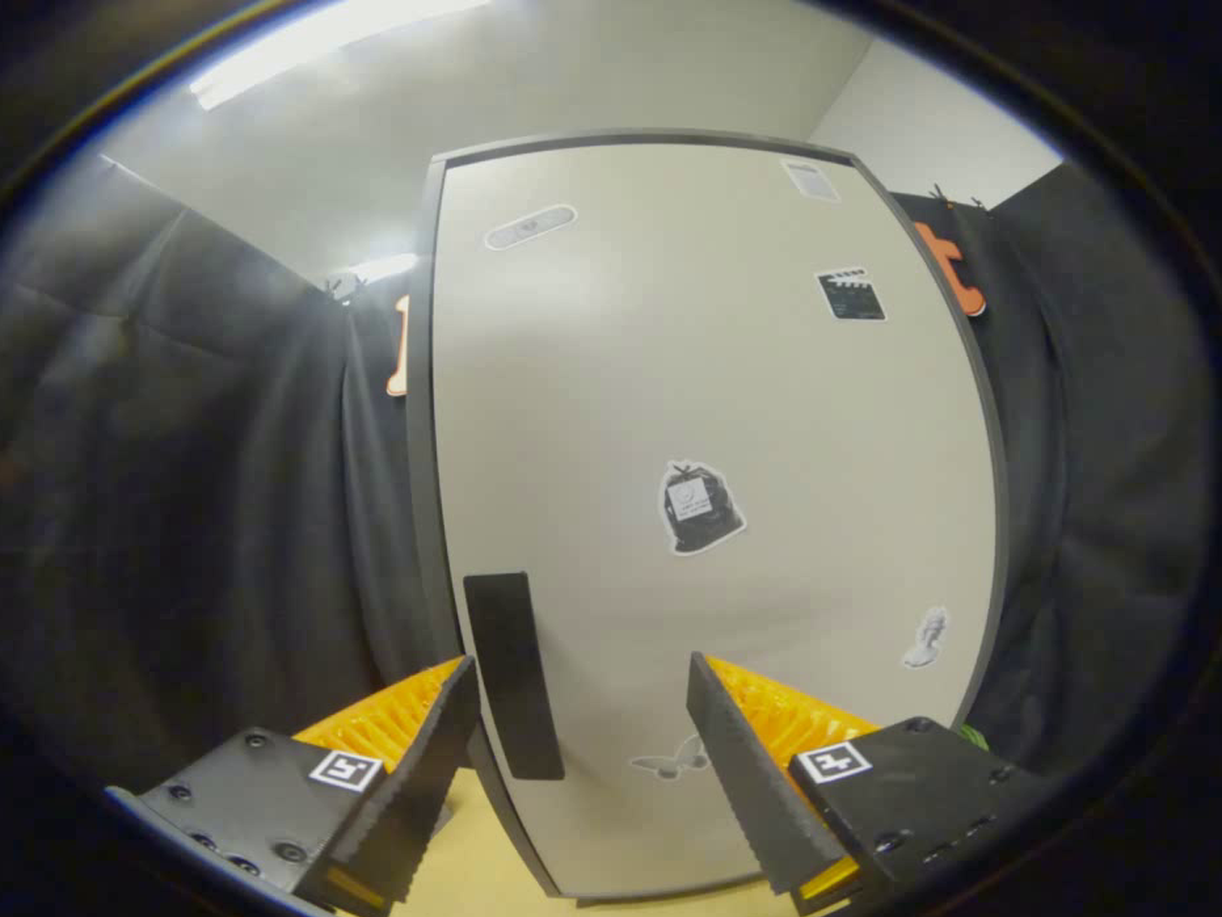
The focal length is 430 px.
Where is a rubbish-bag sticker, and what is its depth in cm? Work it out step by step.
Location: (699, 503)
Edge pixels: (661, 514), (732, 493)
Size in the image = sqrt((732 - 661)**2 + (514 - 493)**2) = 74 px
Actual size ~ 3.6 cm
Distance = focal length * actual size / size in the image = 430 * 3.6 / 74 = 20.9 cm
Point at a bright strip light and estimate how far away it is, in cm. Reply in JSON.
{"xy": [373, 270], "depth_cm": 86.6}
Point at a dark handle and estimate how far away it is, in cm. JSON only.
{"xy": [494, 592], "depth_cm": 20.5}
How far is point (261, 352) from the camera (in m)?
0.603
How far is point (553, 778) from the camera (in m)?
0.198
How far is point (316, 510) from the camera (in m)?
0.722
